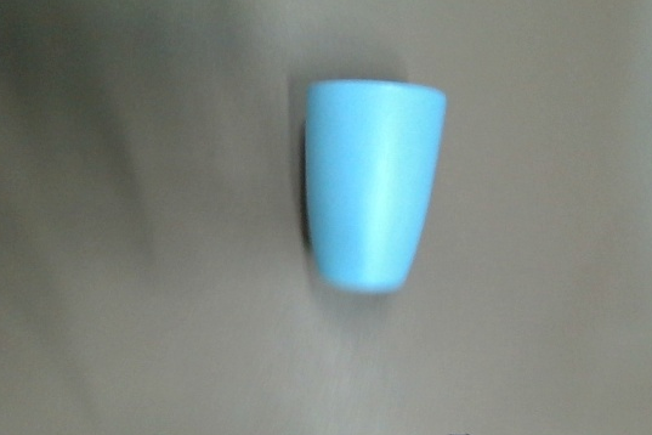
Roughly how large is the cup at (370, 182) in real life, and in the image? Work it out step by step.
Physical size ≈ 11.2 cm
Opposite edges: (363, 290), (378, 82)
Apparent size = sqrt((378 - 363)^2 + (290 - 82)^2) = 209 px
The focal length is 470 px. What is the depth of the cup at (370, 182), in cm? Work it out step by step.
Distance from the camera = focal length * physical size / apparent size = 470 * 11.2 / 209 = 25.2 cm
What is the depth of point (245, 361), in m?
0.306
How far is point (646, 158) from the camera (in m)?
0.334
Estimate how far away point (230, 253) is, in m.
0.293
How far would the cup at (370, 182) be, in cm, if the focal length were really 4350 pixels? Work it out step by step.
Distance from the camera = focal length * physical size / apparent size = 4350 * 11.2 / 209 = 233.1 cm
